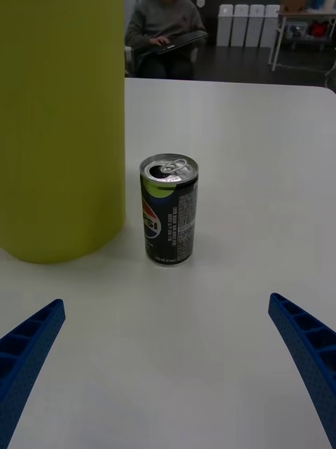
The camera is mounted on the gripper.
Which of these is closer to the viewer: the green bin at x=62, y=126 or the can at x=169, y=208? the green bin
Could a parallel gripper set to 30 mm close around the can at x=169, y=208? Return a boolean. false
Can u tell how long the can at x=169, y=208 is 111 mm
